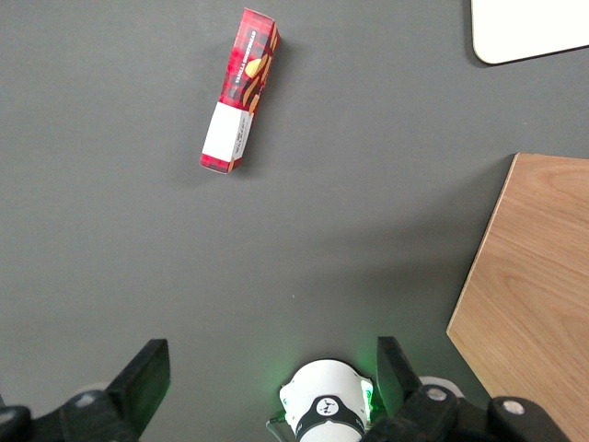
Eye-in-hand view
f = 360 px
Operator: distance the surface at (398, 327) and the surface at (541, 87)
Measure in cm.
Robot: 47.3 centimetres
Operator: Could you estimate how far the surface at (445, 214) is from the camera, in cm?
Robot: The surface at (445, 214) sits about 62.0 centimetres away.
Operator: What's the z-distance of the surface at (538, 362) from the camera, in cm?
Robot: Estimated at 44.3 centimetres.
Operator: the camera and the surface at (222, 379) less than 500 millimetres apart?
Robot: No.
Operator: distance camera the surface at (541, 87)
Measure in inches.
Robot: It's roughly 22.0 inches from the lens.
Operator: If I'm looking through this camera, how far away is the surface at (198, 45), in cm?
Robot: It's roughly 54.8 centimetres from the lens.
